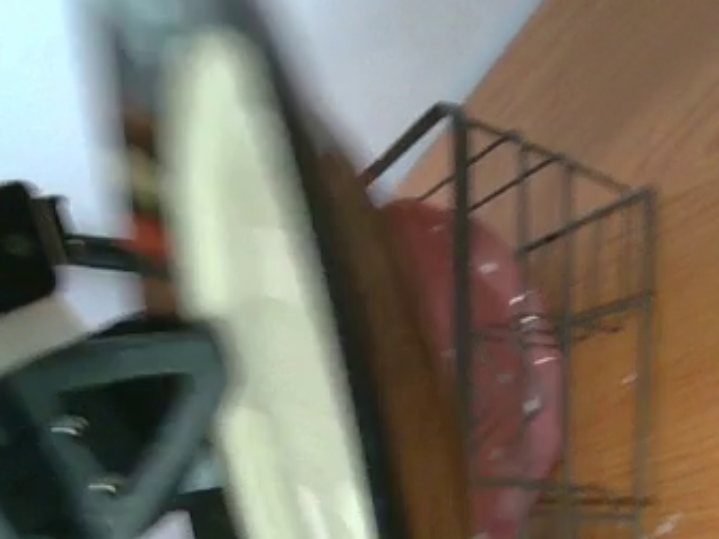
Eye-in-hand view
which one closer to camera, point (52, 227) or point (272, 315)? Tell me briefly.
I'd say point (272, 315).
which one closer to camera, point (31, 206) or point (555, 108)? Tell me briefly.
I'd say point (31, 206).
which one closer to camera, point (302, 514) or point (191, 475)? Tell me briefly.
I'd say point (302, 514).
What's the straight distance from point (31, 206) over to point (191, 475)? Tell me briefly.
My estimate is 11.1 centimetres.
From this vantage point, how far off is point (210, 520)? Tell me briefly.
Roughly 26.9 centimetres from the viewpoint.
